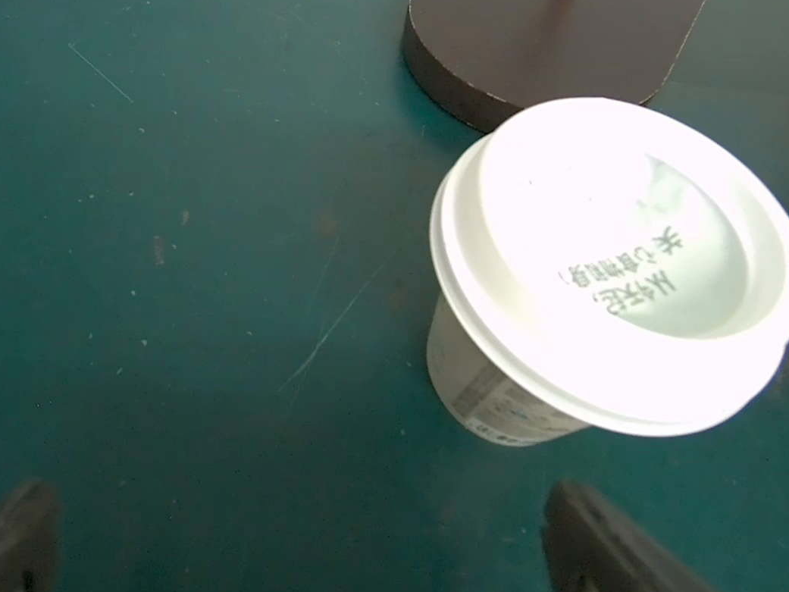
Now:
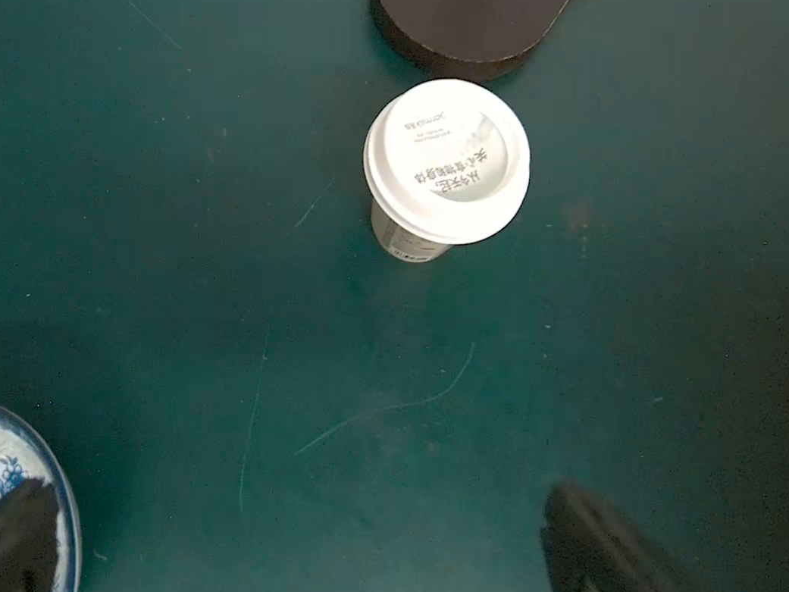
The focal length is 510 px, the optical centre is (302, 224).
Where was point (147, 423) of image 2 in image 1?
out of view
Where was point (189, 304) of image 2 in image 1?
[83, 532]
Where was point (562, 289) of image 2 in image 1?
out of view
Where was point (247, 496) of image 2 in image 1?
out of view
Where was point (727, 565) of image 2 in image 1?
out of view
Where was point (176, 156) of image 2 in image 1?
[102, 253]
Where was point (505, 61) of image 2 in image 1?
hidden
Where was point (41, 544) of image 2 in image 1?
on the gripper
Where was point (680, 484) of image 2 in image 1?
out of view
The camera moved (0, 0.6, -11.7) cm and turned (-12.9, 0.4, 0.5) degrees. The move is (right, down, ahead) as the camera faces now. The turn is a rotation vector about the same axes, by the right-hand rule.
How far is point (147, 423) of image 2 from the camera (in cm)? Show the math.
Same point in image 1: out of view, so can't triangulate
Estimated depth ~ 24.6 cm
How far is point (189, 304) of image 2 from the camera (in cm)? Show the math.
Same point in image 1: (83, 532)
Lens distortion: small, but non-square pixels can throw off triangulation
Estimated depth ~ 26.7 cm
